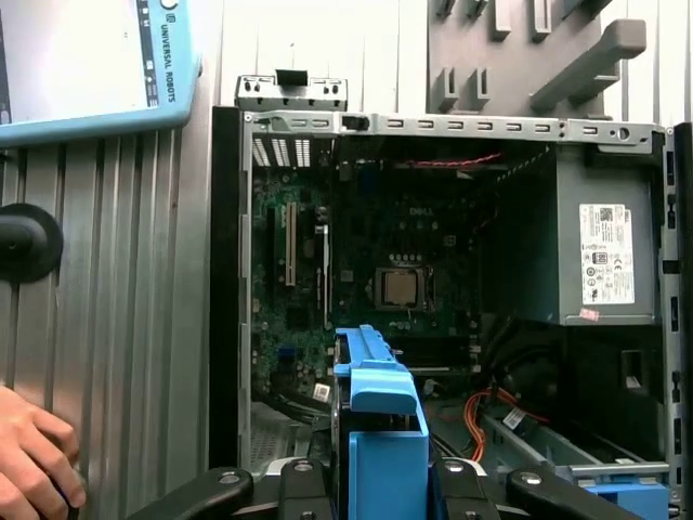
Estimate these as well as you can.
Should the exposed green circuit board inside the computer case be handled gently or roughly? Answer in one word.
Gently
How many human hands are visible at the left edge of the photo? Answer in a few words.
Just one hand
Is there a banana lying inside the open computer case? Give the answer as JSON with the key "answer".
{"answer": "no"}
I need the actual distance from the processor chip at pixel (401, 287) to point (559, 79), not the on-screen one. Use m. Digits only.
0.267
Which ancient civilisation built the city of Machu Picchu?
Machu Picchu was built by the Inca.
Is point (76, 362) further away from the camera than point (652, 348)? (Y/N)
Y
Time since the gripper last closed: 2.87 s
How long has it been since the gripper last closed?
It has been 2.87 s since the gripper last closed.
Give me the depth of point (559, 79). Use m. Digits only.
0.434
